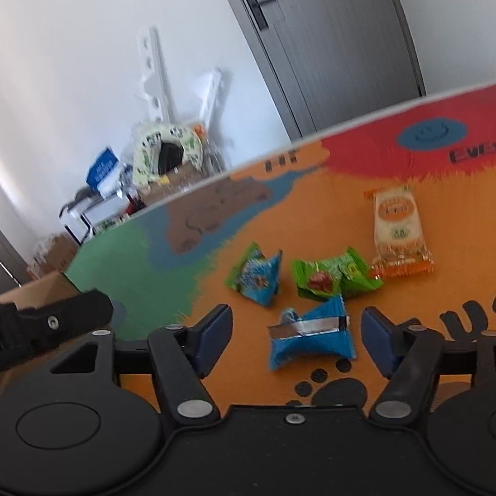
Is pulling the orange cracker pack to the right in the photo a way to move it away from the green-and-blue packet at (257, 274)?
yes

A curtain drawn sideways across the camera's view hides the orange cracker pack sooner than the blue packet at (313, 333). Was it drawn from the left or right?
right

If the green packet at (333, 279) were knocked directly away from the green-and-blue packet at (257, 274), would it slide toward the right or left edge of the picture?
right

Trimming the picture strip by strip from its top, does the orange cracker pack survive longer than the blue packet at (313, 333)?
no

